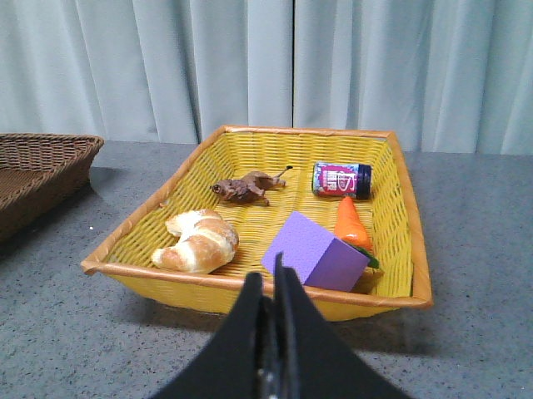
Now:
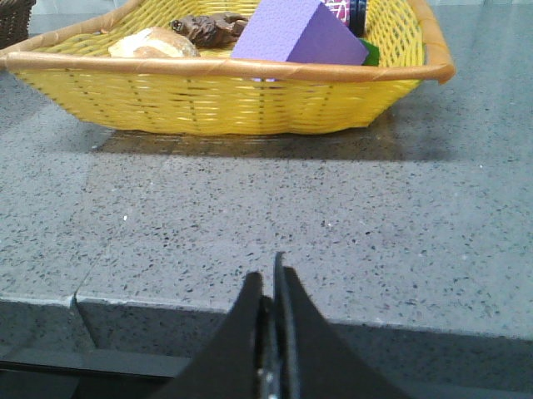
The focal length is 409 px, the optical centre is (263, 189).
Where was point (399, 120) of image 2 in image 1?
hidden
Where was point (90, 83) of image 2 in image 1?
[161, 285]
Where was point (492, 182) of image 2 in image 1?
[465, 384]
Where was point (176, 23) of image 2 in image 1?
[216, 187]
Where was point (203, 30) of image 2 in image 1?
[237, 193]
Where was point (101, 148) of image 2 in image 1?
[158, 320]
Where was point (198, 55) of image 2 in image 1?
[236, 236]
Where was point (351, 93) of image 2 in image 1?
[356, 308]
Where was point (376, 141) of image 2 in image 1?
[376, 328]
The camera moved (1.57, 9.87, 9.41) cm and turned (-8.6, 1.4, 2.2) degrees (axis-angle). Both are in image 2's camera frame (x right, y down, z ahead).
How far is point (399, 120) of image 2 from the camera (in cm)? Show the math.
In image 1: hidden, so can't triangulate
Depth by eye ≈ 32.1 cm
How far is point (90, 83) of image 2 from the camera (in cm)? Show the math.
In image 1: (161, 285)
Lens distortion: small
Corrected for the turn = (161, 285) rotated by (8.6, -1.4, -2.2) degrees = (155, 226)
Shift in y = 226 - 83 = 143 px
Pixels from centre = 226 - 189 = 37 px
Depth = (focal length · move down - pixels from centre · move ahead) / shift = (409 · 9.87 - 37 · 9.41) / 143 = (4036.83 - 348.17) / 143 = 3688.66 / 143 = 25.8 cm
